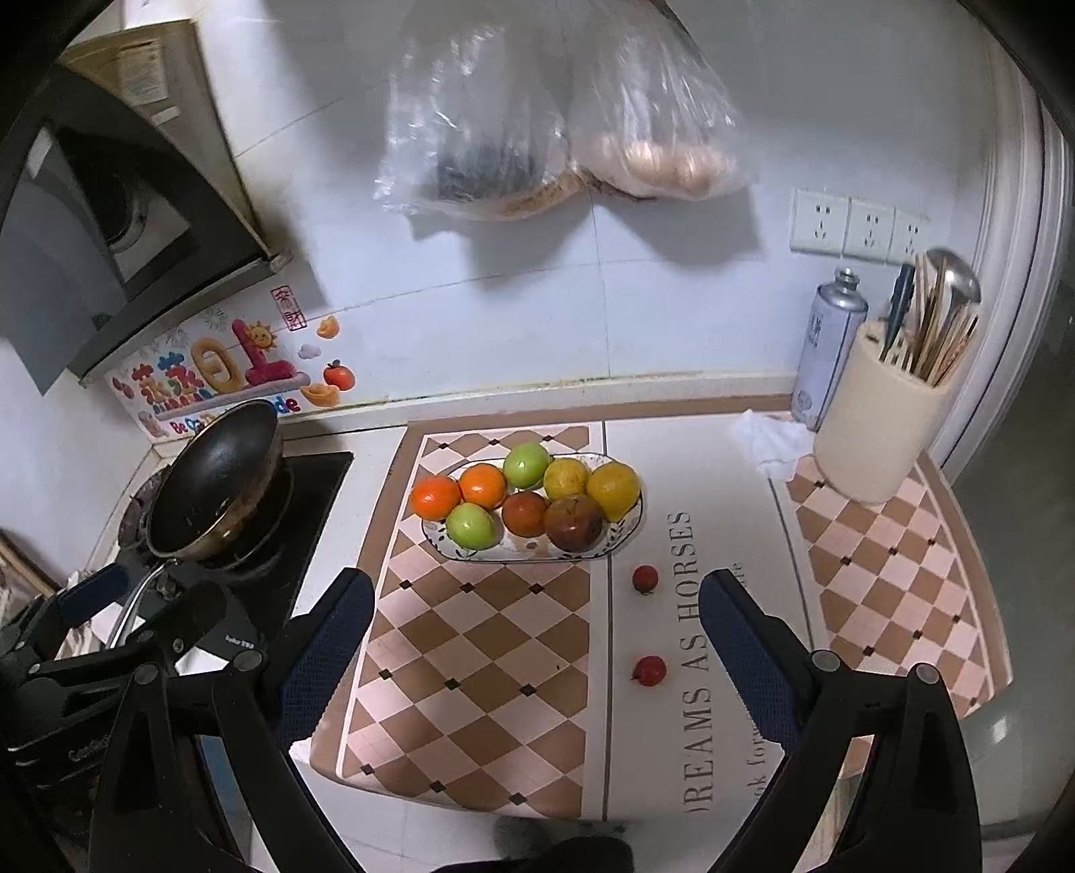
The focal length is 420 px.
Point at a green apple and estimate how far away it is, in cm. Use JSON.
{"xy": [528, 462], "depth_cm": 50.6}
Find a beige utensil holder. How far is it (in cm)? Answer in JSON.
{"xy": [879, 426], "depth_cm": 36.0}
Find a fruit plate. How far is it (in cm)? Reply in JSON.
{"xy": [512, 550], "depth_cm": 48.3}
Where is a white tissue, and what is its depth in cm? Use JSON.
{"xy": [774, 444], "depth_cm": 51.6}
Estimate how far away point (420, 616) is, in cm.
45.1
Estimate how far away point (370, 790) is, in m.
0.309
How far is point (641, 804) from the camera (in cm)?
27.3
